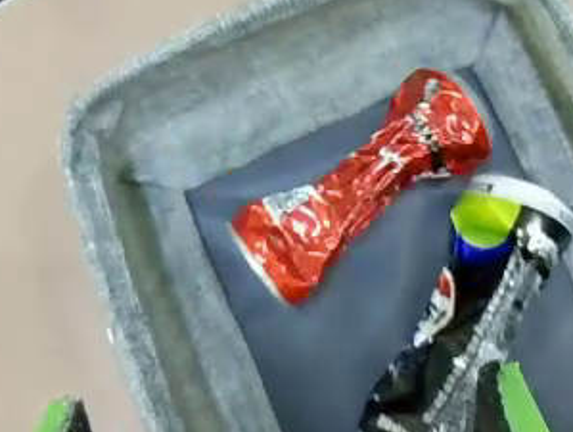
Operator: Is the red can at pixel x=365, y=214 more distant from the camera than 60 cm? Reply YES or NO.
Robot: NO
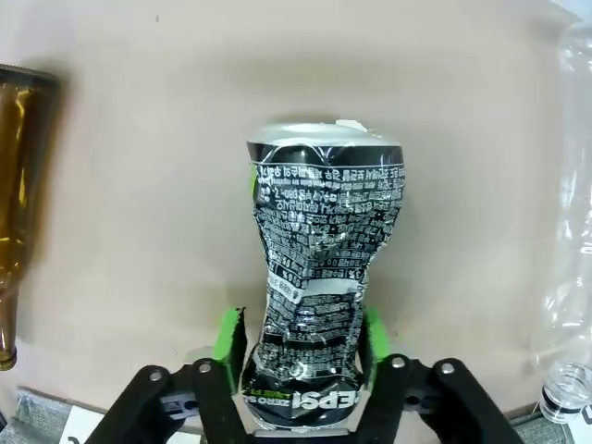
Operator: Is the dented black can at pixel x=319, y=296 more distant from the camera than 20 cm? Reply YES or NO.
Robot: NO
